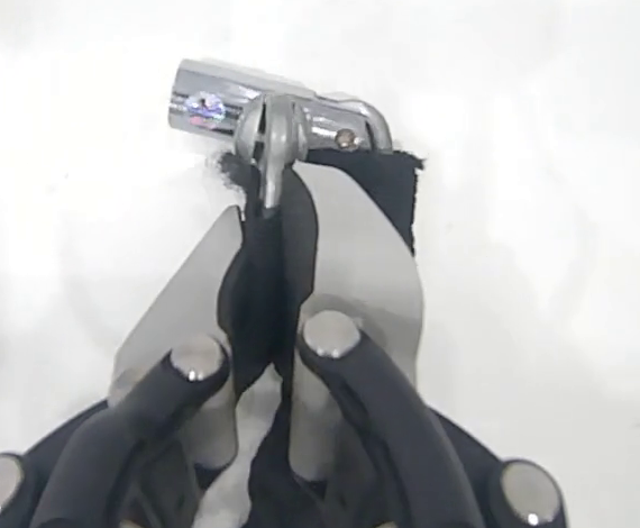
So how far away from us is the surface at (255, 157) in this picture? roughly 4.8 in
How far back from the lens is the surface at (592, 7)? roughly 5.8 in
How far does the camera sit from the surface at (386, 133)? roughly 5.8 in
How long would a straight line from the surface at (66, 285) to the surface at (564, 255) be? roughly 6.0 in
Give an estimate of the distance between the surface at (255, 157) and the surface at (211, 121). roughly 1.0 in
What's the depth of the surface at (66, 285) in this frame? roughly 6.3 in
